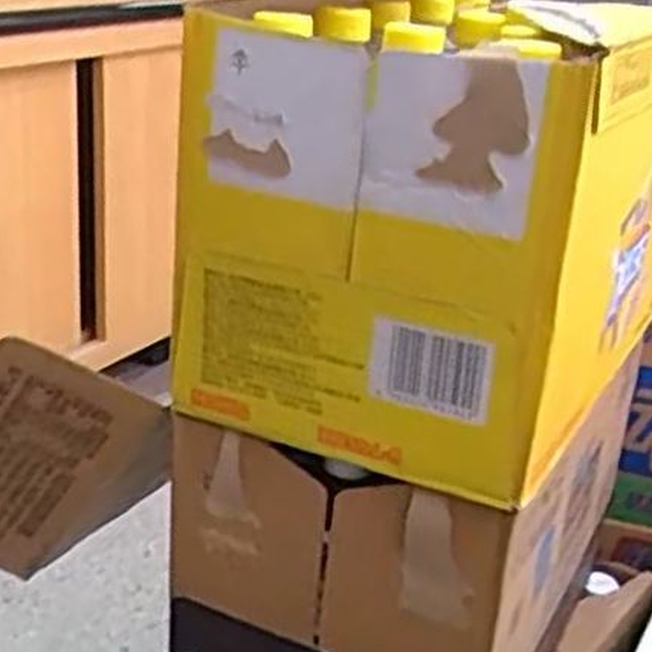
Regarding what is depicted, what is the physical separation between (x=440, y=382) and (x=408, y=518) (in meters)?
0.083

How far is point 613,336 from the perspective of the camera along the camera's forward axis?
25.25 inches

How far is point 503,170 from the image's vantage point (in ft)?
1.576

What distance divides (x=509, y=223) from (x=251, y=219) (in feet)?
0.437

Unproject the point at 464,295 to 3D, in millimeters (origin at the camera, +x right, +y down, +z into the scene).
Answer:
(65, -14, 506)

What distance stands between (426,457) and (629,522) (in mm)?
475

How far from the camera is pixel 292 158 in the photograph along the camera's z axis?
0.527 m

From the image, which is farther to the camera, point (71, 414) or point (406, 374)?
point (71, 414)

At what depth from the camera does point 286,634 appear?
2.045ft

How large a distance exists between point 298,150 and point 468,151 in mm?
85

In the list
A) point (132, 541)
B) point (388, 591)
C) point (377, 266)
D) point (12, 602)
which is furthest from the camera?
point (132, 541)

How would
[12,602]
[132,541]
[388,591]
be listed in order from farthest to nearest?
[132,541], [12,602], [388,591]

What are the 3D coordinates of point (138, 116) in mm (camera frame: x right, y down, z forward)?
(-225, -250, 1303)

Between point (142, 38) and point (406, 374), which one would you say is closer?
point (406, 374)

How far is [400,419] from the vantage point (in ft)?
1.775

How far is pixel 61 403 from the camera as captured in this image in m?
0.612

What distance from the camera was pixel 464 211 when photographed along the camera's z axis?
1.612ft

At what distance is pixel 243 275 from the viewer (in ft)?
1.827

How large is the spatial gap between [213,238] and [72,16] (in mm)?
693

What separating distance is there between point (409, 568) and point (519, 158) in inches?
9.06

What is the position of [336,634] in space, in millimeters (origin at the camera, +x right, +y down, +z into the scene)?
(6, 173, 610)

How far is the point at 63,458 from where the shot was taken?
64.1cm

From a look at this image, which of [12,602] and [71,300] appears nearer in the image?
[12,602]
